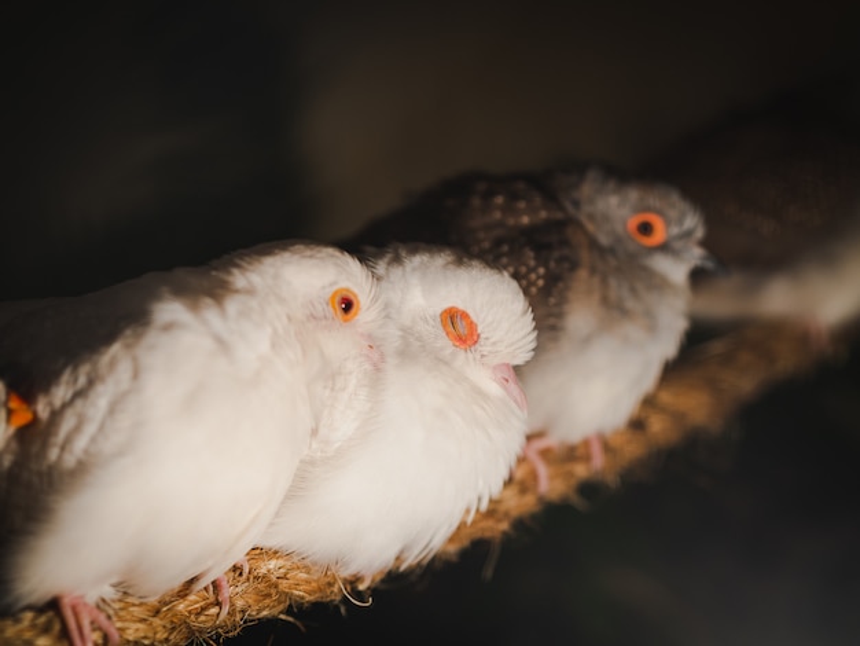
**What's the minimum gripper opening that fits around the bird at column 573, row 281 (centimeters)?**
about 6.1 centimeters

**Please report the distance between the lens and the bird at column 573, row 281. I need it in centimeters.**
about 32.1 centimeters

